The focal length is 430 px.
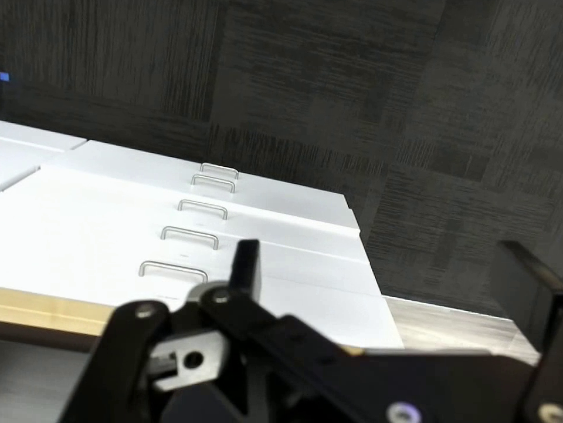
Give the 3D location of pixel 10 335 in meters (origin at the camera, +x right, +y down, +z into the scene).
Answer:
(-0.359, 0.164, 0.584)

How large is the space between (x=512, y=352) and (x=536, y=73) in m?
1.127

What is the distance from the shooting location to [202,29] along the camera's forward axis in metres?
1.301

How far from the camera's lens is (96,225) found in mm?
841

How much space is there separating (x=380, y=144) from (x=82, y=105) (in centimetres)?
97.0

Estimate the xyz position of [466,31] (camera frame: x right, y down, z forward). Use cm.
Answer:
(56.7, -55.1, 130.2)

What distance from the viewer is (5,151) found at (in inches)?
42.42

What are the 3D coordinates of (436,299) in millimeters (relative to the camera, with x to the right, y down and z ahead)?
(609, 346, 1665)

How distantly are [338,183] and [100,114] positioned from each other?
808 millimetres

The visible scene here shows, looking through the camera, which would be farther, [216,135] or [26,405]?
[216,135]

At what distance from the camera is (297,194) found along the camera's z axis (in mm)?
1275

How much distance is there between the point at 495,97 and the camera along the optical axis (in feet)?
4.518

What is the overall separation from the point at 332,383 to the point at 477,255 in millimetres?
1686

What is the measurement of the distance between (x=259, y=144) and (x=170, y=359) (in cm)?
135.0

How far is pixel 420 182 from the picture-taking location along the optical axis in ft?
4.881

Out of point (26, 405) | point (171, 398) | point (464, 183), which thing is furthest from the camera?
point (464, 183)

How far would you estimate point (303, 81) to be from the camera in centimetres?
135.9

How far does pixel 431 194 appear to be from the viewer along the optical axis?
150.3cm

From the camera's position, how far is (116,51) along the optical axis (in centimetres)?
132.6

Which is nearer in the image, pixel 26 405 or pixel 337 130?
pixel 26 405

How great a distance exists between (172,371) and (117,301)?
22.64 inches

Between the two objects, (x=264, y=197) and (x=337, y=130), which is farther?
(x=337, y=130)

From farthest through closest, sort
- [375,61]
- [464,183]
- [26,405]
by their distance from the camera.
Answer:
[464,183] > [375,61] > [26,405]
